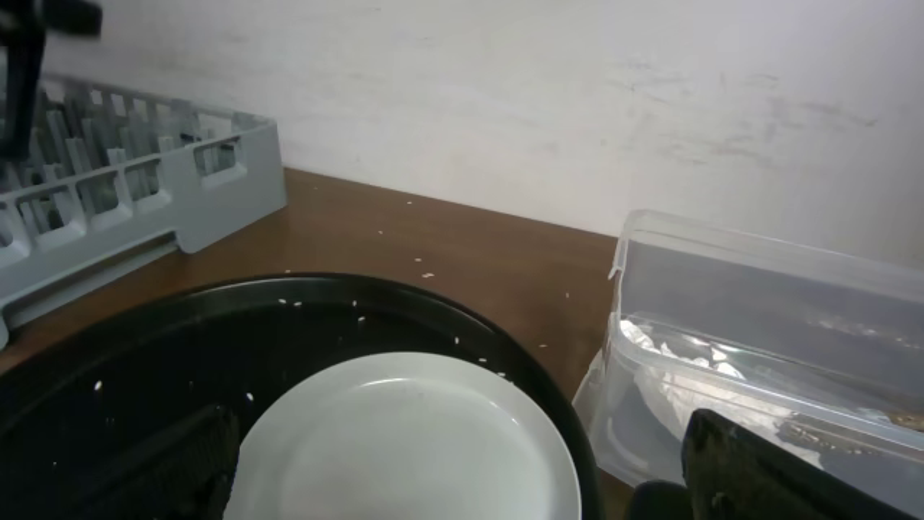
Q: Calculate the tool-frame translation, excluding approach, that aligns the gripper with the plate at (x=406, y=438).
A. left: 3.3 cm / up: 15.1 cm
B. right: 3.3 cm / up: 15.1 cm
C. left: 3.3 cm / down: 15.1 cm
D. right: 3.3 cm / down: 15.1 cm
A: C.
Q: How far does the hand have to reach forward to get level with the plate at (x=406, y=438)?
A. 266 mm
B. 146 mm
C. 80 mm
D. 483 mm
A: B.
